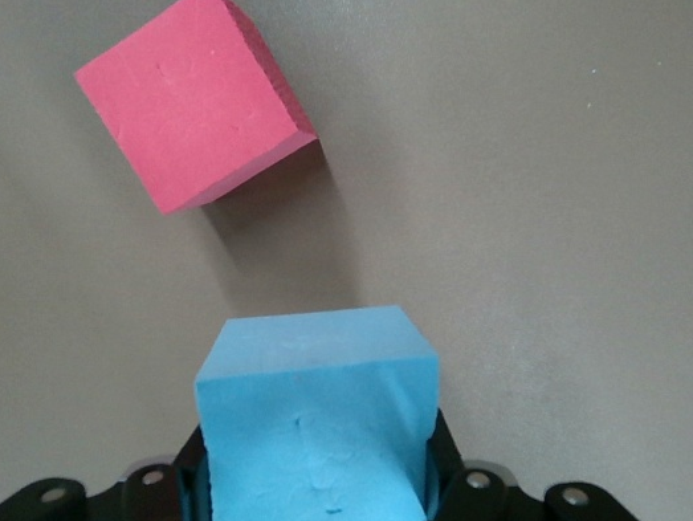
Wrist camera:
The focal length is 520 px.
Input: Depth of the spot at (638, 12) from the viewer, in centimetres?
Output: about 22.2 cm
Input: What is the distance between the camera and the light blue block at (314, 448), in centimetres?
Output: about 12.8 cm
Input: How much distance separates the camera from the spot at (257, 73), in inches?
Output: about 7.2 in
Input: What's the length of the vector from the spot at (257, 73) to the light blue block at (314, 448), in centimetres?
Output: about 12.8 cm
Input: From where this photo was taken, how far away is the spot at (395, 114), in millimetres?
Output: about 238 mm
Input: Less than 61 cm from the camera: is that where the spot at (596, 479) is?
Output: yes
